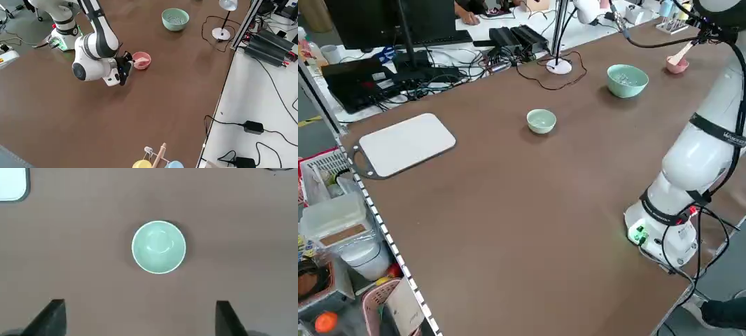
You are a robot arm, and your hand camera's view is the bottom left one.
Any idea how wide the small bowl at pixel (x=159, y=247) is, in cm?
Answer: 12.5
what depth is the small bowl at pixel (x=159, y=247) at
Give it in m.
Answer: 0.612
